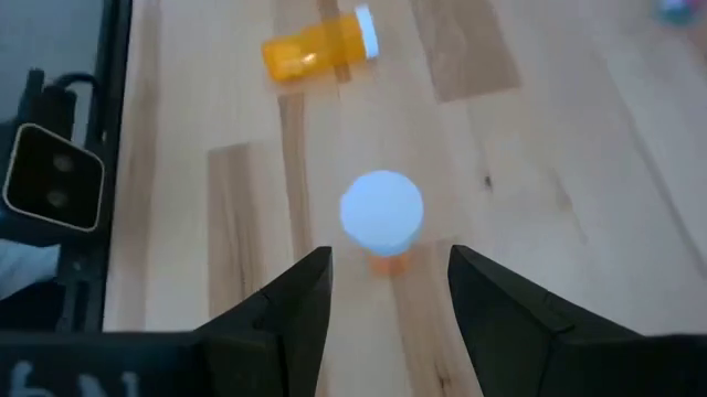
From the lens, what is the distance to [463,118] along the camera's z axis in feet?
0.611

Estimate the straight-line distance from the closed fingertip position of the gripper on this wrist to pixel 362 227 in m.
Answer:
0.014

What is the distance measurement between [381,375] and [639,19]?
230mm

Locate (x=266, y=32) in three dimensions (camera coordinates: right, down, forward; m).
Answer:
(-0.057, -0.106, 0.222)

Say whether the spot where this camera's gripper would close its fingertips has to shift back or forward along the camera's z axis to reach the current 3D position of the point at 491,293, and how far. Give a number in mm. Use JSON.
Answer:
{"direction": "back", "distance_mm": 32}

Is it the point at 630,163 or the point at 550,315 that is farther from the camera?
the point at 630,163

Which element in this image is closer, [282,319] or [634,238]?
[282,319]

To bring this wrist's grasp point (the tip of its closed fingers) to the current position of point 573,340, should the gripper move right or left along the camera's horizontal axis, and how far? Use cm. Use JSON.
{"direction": "right", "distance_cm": 2.3}

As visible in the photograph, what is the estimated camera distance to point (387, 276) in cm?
16.5

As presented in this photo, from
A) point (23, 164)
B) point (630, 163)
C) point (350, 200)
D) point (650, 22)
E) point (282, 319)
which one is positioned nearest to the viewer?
point (282, 319)

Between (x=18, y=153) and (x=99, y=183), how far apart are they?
3.8 centimetres

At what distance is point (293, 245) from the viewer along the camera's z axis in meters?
0.176

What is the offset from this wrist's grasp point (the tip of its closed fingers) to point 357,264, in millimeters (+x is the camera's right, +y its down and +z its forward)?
(-11, 12, 60)

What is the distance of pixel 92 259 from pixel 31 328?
4.1 cm

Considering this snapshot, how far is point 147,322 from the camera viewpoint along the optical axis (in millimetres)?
172

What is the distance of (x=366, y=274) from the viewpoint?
0.547ft

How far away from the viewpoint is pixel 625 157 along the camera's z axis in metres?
0.169

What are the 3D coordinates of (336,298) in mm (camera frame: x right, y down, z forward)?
(-10, 45, 165)

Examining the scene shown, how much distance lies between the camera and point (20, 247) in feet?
0.613

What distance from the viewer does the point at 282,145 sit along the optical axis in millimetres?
195

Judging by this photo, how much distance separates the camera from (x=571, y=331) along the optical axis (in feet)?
0.190

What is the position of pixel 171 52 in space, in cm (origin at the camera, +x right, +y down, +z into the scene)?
(-12.0, -9.5, 22.7)

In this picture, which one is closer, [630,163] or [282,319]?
[282,319]

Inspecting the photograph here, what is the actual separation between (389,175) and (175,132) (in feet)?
0.500

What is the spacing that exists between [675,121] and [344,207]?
0.175 meters

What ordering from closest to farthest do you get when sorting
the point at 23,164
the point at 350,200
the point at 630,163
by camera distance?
the point at 350,200 < the point at 23,164 < the point at 630,163
